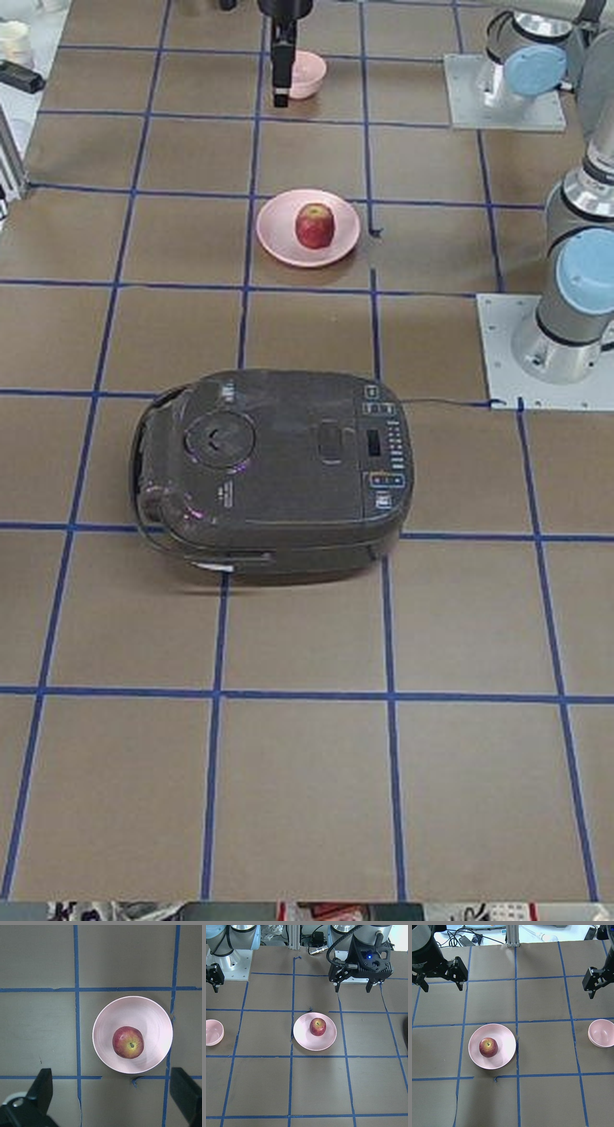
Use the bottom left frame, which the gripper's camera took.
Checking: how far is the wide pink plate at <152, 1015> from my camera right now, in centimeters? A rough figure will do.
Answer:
I'd estimate 49 centimeters.
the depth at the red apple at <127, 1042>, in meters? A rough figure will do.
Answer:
0.44 meters.
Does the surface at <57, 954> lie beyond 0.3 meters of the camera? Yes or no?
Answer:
Yes
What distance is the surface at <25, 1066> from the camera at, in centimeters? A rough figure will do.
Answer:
52 centimeters or so.
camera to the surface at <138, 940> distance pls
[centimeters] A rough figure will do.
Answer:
The surface at <138, 940> sits about 46 centimeters away.
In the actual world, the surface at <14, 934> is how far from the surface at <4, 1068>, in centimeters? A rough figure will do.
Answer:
My estimate is 34 centimeters.
